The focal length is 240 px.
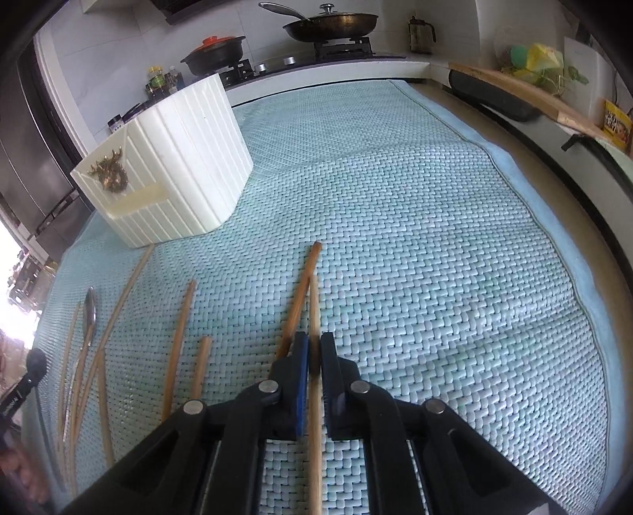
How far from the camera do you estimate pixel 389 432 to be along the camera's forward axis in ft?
0.175

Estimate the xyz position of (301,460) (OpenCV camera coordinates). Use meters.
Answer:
(-0.005, 0.092, 0.094)

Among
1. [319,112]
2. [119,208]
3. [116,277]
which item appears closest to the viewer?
[119,208]

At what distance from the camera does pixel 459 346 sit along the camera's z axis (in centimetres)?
11.2

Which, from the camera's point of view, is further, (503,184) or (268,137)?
(268,137)

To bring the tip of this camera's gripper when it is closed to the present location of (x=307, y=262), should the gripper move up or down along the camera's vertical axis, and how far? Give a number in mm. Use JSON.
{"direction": "up", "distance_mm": 44}

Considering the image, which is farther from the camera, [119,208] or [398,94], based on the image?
[398,94]

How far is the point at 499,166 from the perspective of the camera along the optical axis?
0.604ft

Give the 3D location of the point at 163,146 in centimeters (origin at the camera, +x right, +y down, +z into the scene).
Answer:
(-10.6, -9.0, 13.1)

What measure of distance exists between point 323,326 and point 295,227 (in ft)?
0.278

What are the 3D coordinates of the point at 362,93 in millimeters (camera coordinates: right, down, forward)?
(101, -364, 384)

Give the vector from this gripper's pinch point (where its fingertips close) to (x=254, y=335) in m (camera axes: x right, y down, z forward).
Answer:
(-0.036, 0.000, 0.011)

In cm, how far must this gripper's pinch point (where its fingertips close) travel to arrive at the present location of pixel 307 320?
1.4

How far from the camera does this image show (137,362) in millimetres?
141

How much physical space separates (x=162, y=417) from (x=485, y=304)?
21.4 centimetres

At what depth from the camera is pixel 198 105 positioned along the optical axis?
142mm

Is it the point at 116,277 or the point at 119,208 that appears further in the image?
the point at 116,277

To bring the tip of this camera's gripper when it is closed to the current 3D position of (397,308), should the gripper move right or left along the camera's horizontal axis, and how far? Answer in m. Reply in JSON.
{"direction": "right", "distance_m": 0.047}

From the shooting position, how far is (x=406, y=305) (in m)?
0.133

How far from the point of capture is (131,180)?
14.8 centimetres

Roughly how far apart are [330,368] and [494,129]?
1.337 feet

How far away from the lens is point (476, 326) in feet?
0.376

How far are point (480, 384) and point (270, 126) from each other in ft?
1.363

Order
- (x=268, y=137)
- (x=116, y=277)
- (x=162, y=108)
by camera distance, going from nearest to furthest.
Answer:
(x=162, y=108), (x=116, y=277), (x=268, y=137)

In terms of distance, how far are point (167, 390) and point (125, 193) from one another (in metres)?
0.166

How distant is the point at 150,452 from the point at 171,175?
0.581 ft

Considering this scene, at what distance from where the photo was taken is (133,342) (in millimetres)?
153
